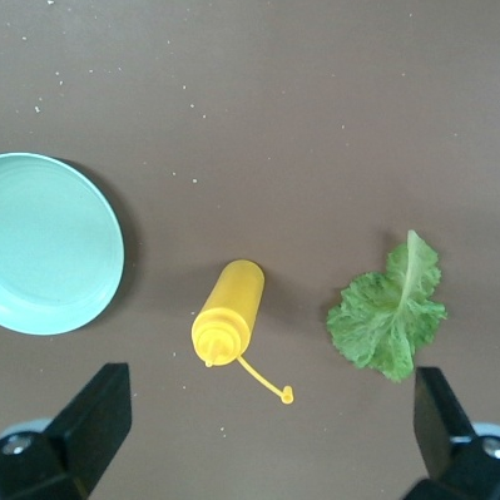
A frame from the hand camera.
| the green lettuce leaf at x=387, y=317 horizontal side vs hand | right |
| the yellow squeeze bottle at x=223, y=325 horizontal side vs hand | left |
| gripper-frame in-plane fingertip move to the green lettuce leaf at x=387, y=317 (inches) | 4 right; 4 down |
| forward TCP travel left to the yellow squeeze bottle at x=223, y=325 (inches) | 8 |
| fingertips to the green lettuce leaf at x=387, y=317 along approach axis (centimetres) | 33 |
